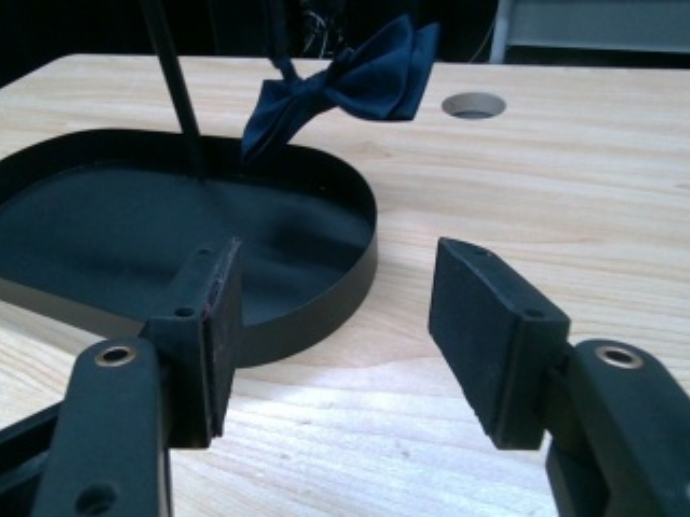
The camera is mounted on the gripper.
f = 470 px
Q1. Between the point at (376, 496) and the point at (57, 343), how far is it? Answer in centimeters.
A1. 17.9

Q2. Is the gap between the camera and the point at (494, 78) smaller than 70 cm? Reply YES or NO.
A2. YES.

Q3. For the log: distance between the point at (37, 395) and the point at (324, 272)? Answer in centimeters.
A3. 15.5

Q4. nearer the camera? the point at (37, 395) or the point at (203, 188)
A4. point at (37, 395)

Q5. Give me the range from the camera to the point at (57, 343). Answer in centimeters.
A5. 23.3

